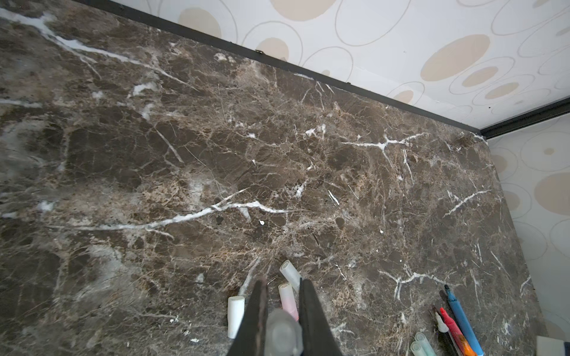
1. How far is the point at (467, 45) beyond the point at (245, 252) as seen from the camera? Reply in plain English.
That's about 5 inches.
2. What's the camera's distance to the brown marble table @ (215, 154)? Reply in plain English.
Close to 9 inches.
3. Relative to the camera, is the point at (331, 295) farther off than the cloudy grey plastic cap @ (282, 330)?
yes
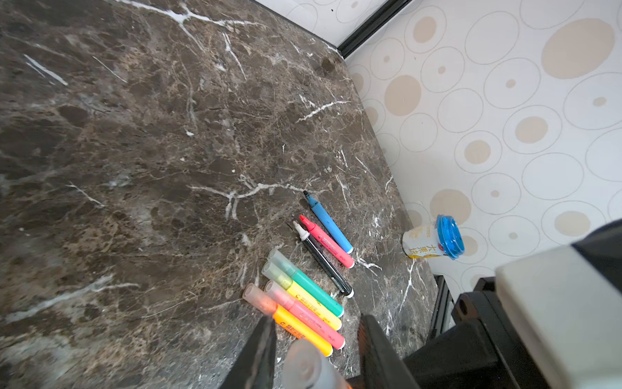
4. What's the camera's distance to the point at (139, 229)? Reply in plain English.
Close to 8 inches.
5. Relative to the camera, is the point at (290, 191) farther off than the dark marble worktop @ (130, 130)?
yes
